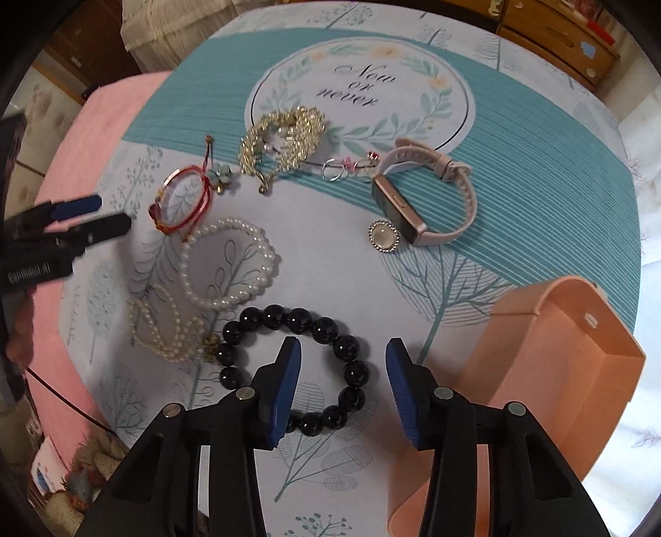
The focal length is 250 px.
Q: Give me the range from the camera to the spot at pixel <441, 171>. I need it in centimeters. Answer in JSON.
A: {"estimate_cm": 14.0}
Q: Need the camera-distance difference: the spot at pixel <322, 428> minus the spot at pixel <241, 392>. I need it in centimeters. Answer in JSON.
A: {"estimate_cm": 5.4}
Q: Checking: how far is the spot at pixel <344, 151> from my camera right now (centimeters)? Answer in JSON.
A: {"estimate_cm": 15.8}
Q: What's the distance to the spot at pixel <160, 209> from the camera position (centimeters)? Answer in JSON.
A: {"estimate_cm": 17.5}
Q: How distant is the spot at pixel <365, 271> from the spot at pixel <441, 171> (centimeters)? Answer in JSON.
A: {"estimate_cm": 8.1}
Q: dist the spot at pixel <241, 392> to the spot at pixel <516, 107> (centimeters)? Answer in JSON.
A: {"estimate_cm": 29.0}
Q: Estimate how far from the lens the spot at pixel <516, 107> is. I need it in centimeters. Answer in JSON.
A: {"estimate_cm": 14.8}
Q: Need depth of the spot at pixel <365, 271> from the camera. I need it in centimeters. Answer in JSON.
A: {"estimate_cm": 14.5}
